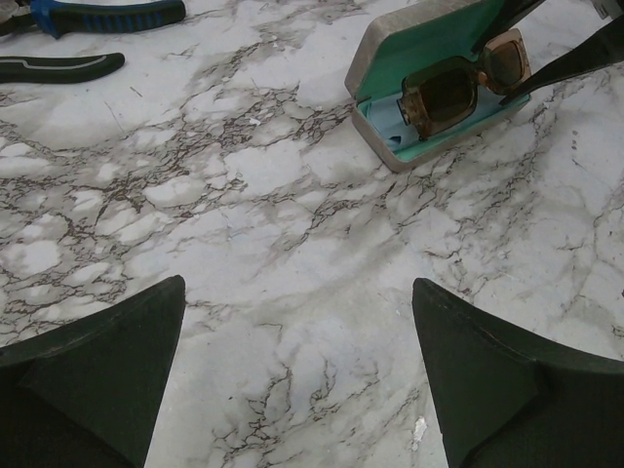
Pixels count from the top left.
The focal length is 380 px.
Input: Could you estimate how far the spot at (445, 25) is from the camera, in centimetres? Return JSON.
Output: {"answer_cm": 27.3}
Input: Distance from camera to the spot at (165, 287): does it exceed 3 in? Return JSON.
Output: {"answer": true}
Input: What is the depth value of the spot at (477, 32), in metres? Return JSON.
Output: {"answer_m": 0.315}
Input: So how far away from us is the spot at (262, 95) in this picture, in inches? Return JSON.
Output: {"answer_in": 12.2}
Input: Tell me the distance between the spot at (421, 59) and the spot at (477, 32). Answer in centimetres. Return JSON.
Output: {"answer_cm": 6.1}
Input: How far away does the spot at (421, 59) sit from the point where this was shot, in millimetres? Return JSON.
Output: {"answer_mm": 299}
